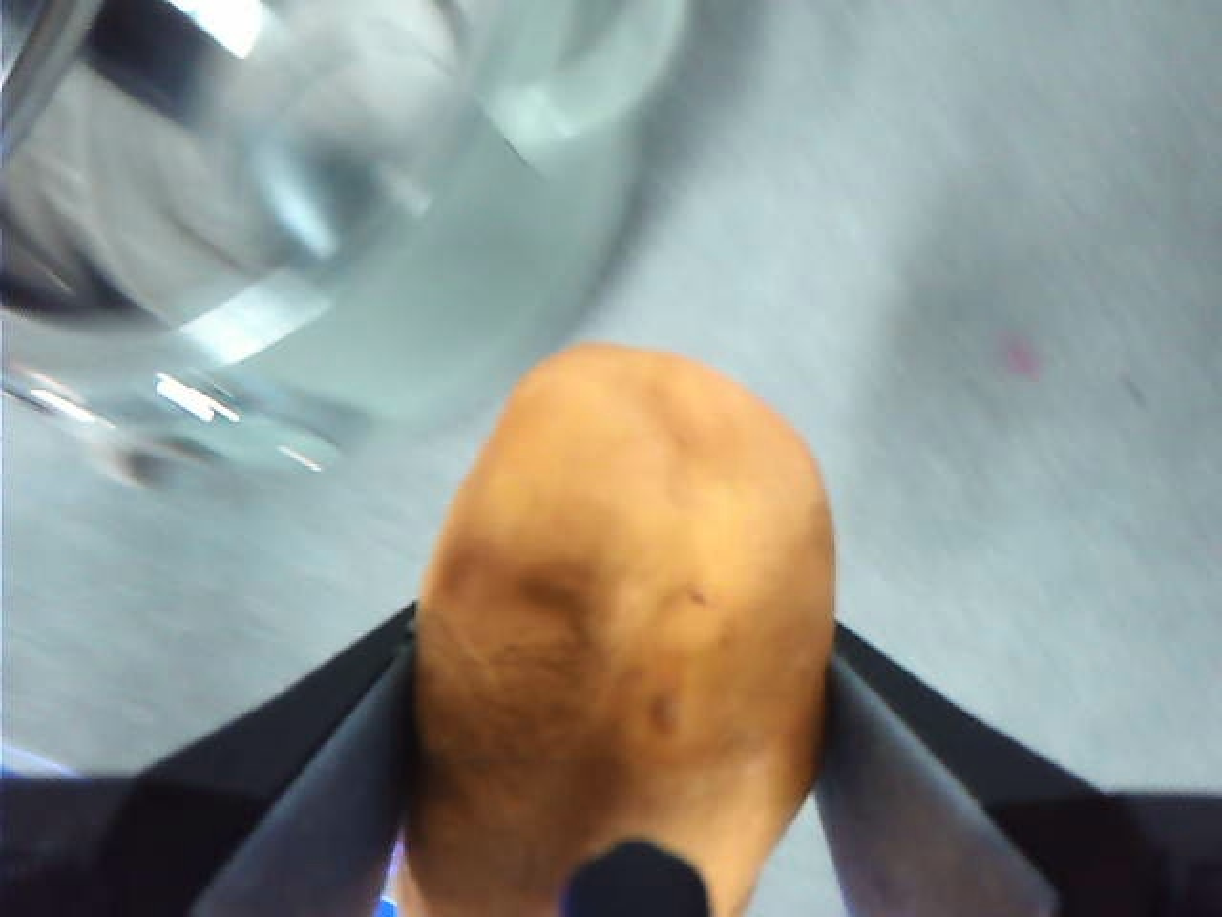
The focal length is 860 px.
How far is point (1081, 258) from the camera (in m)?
0.30
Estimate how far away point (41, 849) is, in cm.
5.2
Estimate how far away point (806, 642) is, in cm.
10.3
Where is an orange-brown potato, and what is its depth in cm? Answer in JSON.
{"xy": [625, 631], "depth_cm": 9.2}
